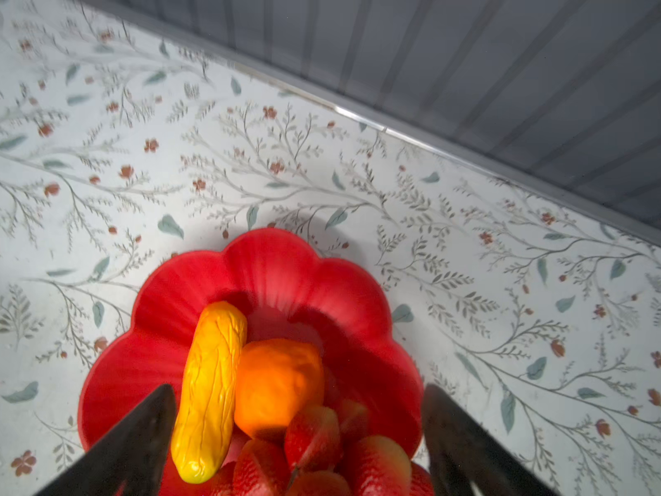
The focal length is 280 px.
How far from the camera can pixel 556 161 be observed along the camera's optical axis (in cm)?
39.3

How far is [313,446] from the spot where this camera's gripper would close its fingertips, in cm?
8.7

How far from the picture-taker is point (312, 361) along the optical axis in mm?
214

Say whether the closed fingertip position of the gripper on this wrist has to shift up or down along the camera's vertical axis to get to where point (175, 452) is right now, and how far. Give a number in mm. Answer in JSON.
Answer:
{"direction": "down", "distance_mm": 89}

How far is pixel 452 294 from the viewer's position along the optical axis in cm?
32.2

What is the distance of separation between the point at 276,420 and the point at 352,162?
268 mm

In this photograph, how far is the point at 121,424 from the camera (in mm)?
69

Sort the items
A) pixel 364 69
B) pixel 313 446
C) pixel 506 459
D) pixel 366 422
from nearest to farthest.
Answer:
1. pixel 506 459
2. pixel 313 446
3. pixel 366 422
4. pixel 364 69

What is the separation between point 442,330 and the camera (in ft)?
1.01

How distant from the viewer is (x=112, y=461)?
59 millimetres

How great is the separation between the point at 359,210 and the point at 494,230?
16.6cm

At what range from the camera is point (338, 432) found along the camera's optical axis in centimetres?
17.4

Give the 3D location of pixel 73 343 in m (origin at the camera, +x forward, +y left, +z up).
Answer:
(0.229, 0.233, -0.081)

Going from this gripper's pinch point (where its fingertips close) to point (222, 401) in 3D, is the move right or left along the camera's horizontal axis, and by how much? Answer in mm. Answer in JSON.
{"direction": "left", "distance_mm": 72}

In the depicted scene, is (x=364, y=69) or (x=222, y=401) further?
(x=364, y=69)

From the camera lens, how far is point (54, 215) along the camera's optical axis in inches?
10.03

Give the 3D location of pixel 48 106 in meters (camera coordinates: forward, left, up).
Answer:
(0.284, 0.327, 0.154)

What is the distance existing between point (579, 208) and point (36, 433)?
0.62m

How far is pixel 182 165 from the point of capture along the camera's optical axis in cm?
29.9

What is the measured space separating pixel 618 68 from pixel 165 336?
47.0cm

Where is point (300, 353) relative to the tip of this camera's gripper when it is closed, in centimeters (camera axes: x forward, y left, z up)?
(11.7, 1.2, -2.7)

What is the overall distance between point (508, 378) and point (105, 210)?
0.45m

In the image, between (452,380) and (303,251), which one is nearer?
(303,251)

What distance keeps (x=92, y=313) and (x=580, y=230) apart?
55.4cm

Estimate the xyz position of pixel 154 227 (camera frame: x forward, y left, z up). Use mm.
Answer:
(273, 185, 21)

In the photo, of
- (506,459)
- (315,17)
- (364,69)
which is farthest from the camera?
(364,69)

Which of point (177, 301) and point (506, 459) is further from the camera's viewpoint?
point (177, 301)
